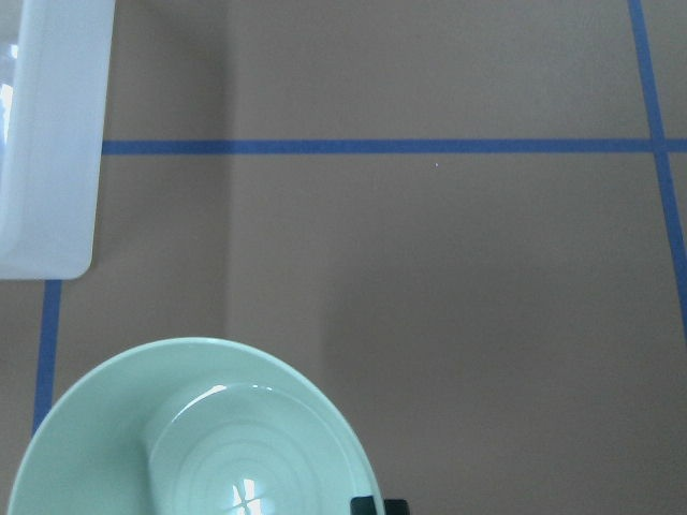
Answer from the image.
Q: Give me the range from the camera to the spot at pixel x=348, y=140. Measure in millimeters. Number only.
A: 333
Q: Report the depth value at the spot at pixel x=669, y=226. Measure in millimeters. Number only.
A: 333
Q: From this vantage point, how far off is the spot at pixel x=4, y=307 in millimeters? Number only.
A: 299
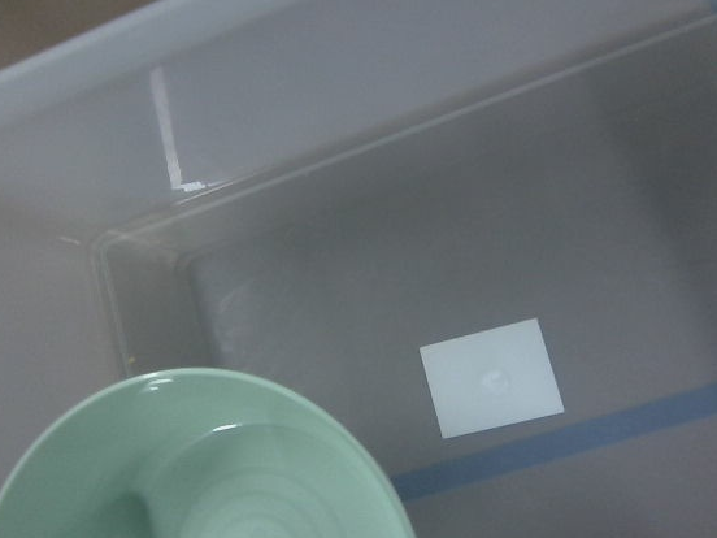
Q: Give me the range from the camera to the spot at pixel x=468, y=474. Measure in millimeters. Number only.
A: 217
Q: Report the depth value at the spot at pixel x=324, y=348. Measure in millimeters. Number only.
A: 237
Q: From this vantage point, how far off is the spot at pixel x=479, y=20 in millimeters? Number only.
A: 194
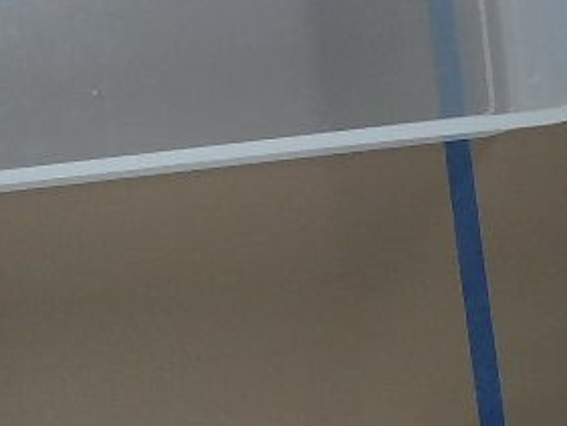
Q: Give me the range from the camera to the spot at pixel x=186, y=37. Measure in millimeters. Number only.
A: 381
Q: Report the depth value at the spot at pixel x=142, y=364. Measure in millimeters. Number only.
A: 377
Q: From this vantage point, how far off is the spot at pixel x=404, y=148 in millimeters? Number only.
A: 372
